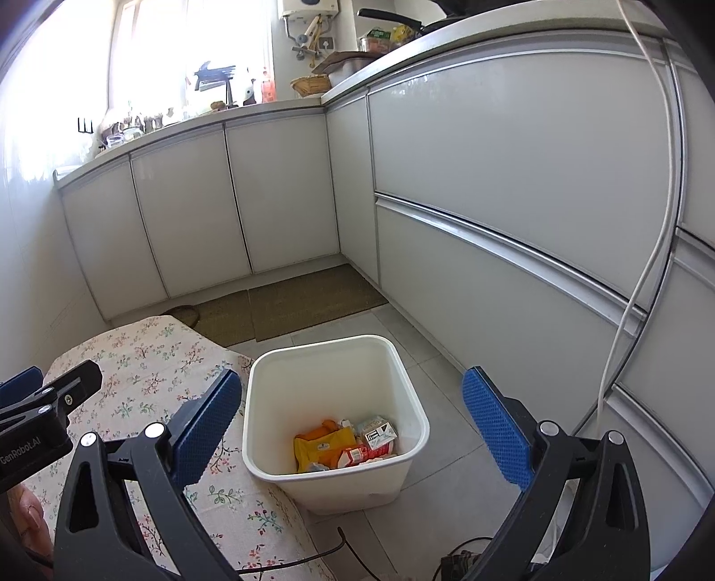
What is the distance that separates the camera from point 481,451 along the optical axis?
47.3cm

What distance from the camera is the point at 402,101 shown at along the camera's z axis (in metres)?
0.50

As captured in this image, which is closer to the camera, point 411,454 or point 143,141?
point 411,454

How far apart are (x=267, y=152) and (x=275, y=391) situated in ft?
2.93

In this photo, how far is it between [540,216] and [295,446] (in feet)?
1.91

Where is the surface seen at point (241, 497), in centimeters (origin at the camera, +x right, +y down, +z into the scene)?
(-11.9, 21.7, 22.0)

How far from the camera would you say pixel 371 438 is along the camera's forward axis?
0.40m

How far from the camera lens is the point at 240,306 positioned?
107.3 cm

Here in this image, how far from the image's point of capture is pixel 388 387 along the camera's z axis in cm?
43.9

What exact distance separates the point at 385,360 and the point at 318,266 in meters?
0.89

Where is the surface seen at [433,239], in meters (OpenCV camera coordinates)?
(0.177, -0.122, 0.570)

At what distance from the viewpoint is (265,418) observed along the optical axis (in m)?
0.38

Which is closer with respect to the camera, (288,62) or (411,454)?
(411,454)

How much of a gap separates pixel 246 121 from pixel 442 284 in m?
0.91

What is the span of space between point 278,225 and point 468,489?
1086mm

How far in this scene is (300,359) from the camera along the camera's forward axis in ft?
1.44

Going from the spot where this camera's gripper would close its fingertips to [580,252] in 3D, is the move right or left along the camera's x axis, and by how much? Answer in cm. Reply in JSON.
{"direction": "right", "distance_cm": 29.2}

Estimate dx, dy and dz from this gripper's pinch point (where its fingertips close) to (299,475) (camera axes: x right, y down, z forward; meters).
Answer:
(-0.057, 0.155, 0.117)

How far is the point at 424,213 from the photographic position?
57.6 cm

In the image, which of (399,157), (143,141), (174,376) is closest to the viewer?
(174,376)

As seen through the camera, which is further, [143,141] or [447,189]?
[143,141]

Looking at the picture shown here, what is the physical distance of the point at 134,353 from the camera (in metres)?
0.43

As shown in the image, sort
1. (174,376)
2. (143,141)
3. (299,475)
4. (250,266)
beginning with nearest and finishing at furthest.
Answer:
(299,475) < (174,376) < (143,141) < (250,266)

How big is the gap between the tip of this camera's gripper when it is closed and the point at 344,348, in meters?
0.32

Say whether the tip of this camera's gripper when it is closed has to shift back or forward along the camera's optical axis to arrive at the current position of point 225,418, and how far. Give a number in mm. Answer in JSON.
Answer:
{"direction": "back", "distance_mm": 42}

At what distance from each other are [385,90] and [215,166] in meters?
0.69

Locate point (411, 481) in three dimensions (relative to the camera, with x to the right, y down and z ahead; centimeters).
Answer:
(11.8, 36.6, 44.7)
